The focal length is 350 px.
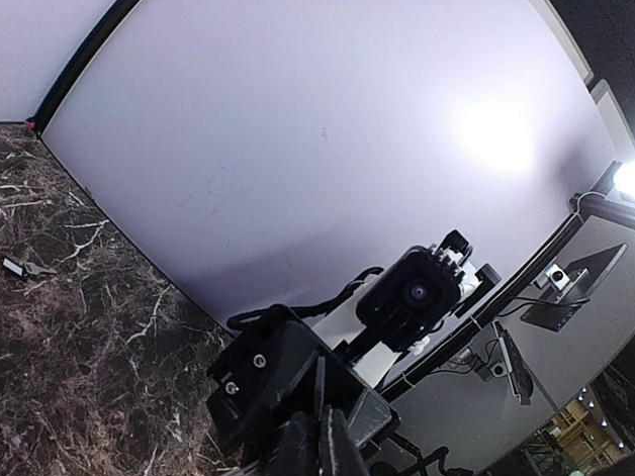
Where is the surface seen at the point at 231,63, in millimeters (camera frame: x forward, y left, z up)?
(581, 161, 328)

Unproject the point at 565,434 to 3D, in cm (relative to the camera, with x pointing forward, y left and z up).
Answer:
(399.8, -405.3, -315.8)

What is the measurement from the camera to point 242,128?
61.3 cm

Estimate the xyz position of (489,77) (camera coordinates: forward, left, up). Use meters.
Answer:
(0.584, -0.345, 0.320)

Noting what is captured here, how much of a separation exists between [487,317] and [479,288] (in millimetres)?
294

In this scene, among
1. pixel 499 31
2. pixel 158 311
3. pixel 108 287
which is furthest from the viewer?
pixel 499 31

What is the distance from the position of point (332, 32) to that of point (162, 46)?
333 mm

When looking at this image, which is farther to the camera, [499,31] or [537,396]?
[537,396]

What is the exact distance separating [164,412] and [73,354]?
5.37 inches

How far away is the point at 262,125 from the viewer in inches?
24.09

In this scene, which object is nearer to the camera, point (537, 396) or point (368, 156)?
point (368, 156)

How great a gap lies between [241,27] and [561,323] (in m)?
0.805

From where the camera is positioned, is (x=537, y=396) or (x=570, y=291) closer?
(x=570, y=291)

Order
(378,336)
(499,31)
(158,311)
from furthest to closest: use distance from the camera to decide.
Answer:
(499,31)
(158,311)
(378,336)

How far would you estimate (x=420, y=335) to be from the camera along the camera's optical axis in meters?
0.162

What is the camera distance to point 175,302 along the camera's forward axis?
57.0cm

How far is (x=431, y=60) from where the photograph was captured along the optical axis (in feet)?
1.901

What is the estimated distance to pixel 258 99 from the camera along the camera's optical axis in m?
0.599

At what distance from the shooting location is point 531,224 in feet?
2.167

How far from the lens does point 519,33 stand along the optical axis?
0.556 meters

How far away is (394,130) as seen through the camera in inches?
24.22

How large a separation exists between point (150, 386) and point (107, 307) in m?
0.130

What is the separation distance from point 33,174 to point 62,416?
0.428 metres
